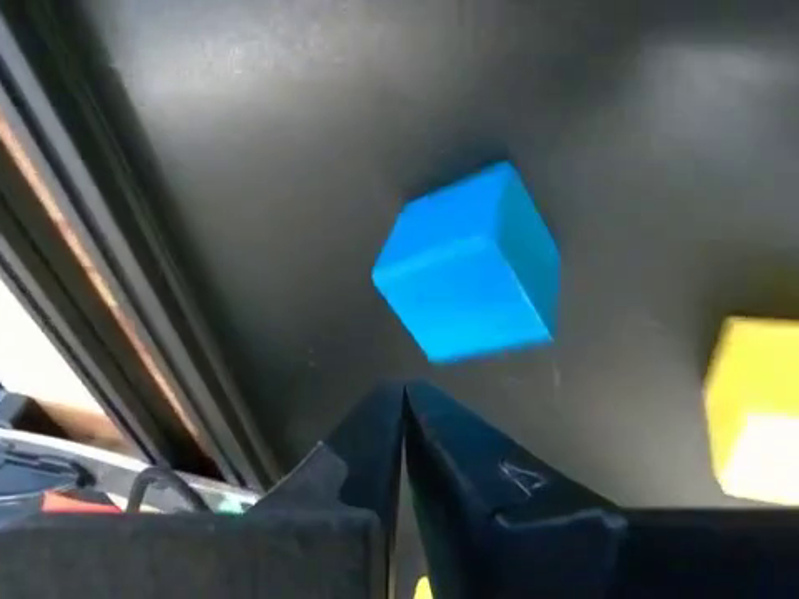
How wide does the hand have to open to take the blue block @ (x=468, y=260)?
4.0 centimeters

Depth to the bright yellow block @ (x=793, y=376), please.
11.5 centimeters

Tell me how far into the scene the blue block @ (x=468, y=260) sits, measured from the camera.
10.5 centimeters

